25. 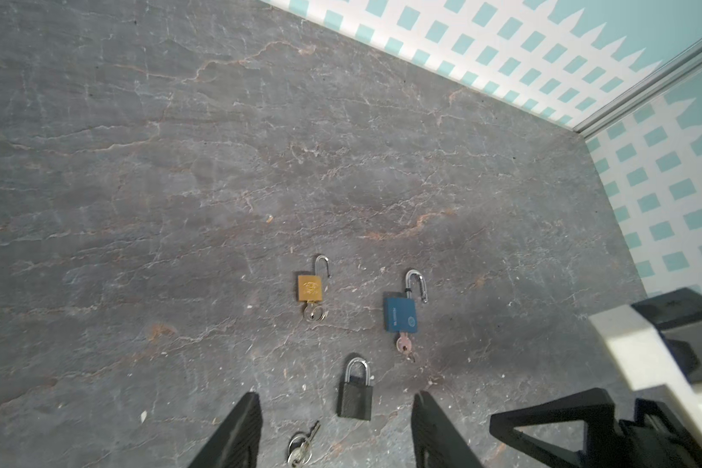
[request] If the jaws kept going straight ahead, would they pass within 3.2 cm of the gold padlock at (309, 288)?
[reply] no
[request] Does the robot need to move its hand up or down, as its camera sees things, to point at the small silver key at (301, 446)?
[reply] down
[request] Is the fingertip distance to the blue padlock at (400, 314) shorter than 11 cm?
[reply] no
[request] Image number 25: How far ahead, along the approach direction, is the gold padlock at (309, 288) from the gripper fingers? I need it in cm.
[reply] 18.0 cm
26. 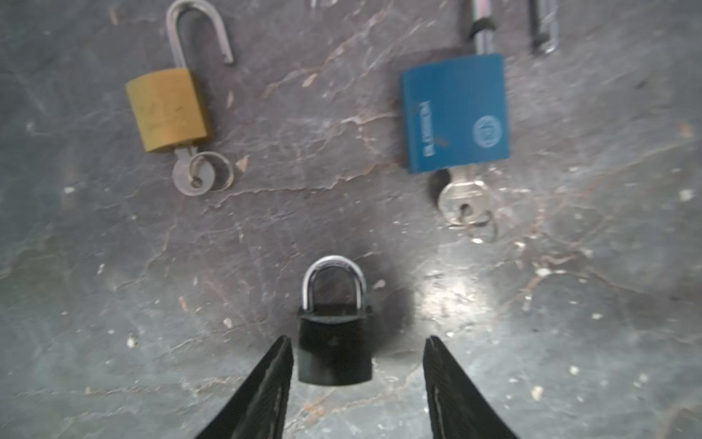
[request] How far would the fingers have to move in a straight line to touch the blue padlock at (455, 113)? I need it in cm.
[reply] 9.1 cm
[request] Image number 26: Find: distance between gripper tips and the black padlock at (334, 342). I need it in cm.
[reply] 0.8 cm
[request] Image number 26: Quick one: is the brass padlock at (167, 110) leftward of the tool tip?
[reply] yes
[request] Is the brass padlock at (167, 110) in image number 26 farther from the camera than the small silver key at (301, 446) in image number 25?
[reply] no
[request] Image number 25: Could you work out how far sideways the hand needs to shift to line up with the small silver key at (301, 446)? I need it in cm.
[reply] 2.7 cm left
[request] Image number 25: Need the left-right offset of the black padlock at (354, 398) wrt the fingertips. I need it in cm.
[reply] 2.2 cm right
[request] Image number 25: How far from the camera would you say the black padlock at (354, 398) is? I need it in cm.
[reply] 26.7 cm
